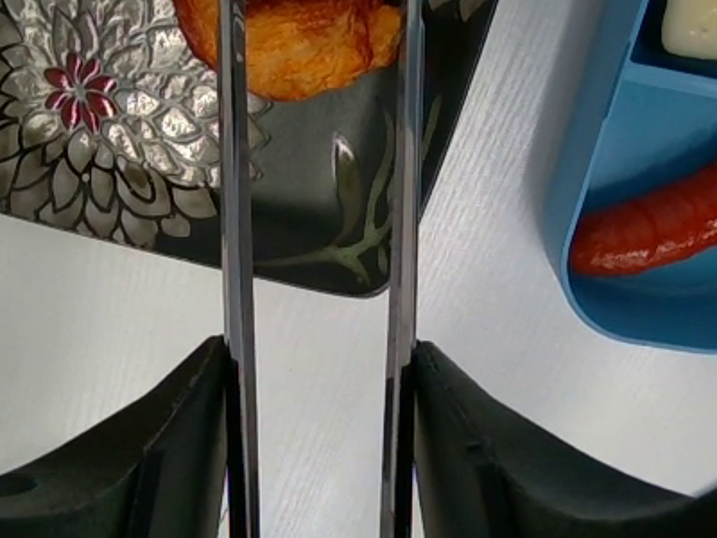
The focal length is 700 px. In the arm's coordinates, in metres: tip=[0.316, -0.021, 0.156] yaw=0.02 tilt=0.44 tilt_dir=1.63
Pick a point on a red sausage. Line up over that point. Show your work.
Red sausage: at (660, 228)
Spot straight below the gripper: (336, 173)
Error right in the picture ~ 0.121 m
Error up in the picture ~ -0.013 m
Picture right, in the arm's axes = (cos(yaw), sin(yaw)) = (cos(0.02), sin(0.02)) = (1.000, 0.020)
Picture up, in the arm's axes = (-sin(yaw), cos(yaw)) = (-0.020, 1.000)
Move = error right * picture right + error up * picture up = 0.121 * (1.000, 0.020) + (-0.013) * (-0.020, 1.000) = (0.121, -0.011) m
New position = tip + move = (0.316, -0.021) + (0.121, -0.011) = (0.437, -0.032) m
Length of the move = sqrt(0.121**2 + (-0.011)**2) = 0.121 m
Lined up before moving (within 0.02 m)? 0.121 >= 0.02, so no
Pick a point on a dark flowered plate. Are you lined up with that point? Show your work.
Dark flowered plate: at (63, 99)
Spot straight below the gripper: (336, 173)
Error right in the picture ~ -0.104 m
Error up in the picture ~ 0.027 m
Picture right, in the arm's axes = (cos(yaw), sin(yaw)) = (cos(0.02), sin(0.02)) = (1.000, 0.020)
Picture up, in the arm's axes = (-sin(yaw), cos(yaw)) = (-0.020, 1.000)
Move = error right * picture right + error up * picture up = -0.104 * (1.000, 0.020) + 0.027 * (-0.020, 1.000) = (-0.105, 0.025) m
New position = tip + move = (0.316, -0.021) + (-0.105, 0.025) = (0.211, 0.004) m
Length of the move = sqrt((-0.105)**2 + 0.025**2) = 0.108 m
Lined up (within 0.02 m)? 0.108 >= 0.02, so no
